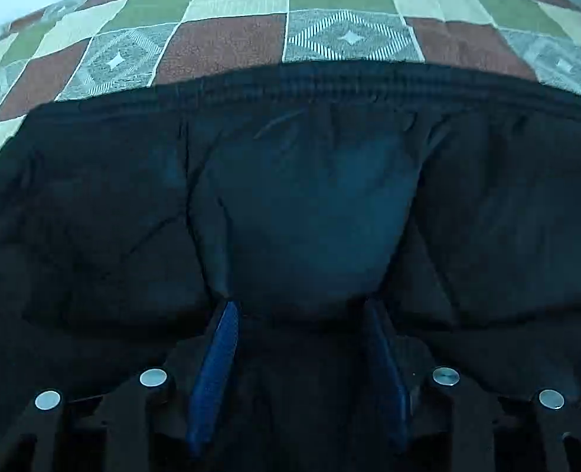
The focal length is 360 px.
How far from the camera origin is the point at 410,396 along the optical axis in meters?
0.067

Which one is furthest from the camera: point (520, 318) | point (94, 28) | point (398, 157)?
point (94, 28)

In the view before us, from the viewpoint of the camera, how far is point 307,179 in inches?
4.93

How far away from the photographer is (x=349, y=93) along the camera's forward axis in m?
0.145

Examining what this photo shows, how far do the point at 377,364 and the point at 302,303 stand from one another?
35 mm

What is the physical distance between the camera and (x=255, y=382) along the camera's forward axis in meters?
0.102

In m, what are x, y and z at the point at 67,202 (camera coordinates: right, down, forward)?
(-0.095, -0.013, 0.134)

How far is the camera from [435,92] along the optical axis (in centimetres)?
14.3

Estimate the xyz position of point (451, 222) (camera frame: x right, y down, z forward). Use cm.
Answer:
(5.7, -0.5, 12.0)

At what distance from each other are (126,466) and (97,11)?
47.6cm

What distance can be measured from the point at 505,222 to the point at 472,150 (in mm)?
33

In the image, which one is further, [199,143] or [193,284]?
[199,143]

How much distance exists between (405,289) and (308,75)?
0.099 meters

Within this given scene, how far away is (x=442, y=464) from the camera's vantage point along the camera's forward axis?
0.051 meters

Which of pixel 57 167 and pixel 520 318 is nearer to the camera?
pixel 520 318

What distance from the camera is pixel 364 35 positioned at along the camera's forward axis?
0.795 feet

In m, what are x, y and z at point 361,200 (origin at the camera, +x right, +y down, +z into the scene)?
(0.024, -0.012, 0.122)

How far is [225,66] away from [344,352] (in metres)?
0.207

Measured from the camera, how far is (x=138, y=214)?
0.130 metres

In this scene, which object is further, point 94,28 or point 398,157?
point 94,28

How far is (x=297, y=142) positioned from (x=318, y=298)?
58 mm

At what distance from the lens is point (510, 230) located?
4.49 inches

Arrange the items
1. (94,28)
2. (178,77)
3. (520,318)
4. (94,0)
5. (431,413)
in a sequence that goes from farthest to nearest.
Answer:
(94,0) → (94,28) → (178,77) → (520,318) → (431,413)
